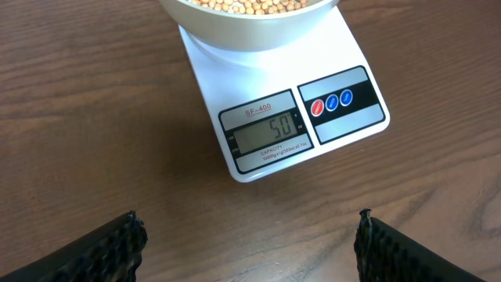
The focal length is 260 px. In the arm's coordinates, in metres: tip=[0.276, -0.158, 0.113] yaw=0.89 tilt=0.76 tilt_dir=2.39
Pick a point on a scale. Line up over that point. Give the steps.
Scale: pixel (294, 102)
Going straight down, the gripper lands at: (241, 224)
Gap right in the image ≈ 0.043 m
Gap up in the image ≈ 0.102 m
Image right, in the arm's axes = (cos(yaw), sin(yaw)) = (cos(0.89), sin(0.89)) = (0.629, 0.777)
Image up, in the arm's axes = (-sin(yaw), cos(yaw)) = (-0.777, 0.629)
Move = gap right × image right + gap up × image up = 0.043 × (0.629, 0.777) + 0.102 × (-0.777, 0.629) = (-0.052, 0.098) m
Goal = tip + move = (0.276, -0.158) + (-0.052, 0.098) = (0.224, -0.060) m
Distance to move = √((-0.052)² + 0.098²) = 0.111 m
Lined up to begin with (within 0.02 m)? 0.111 ≥ 0.02, so no
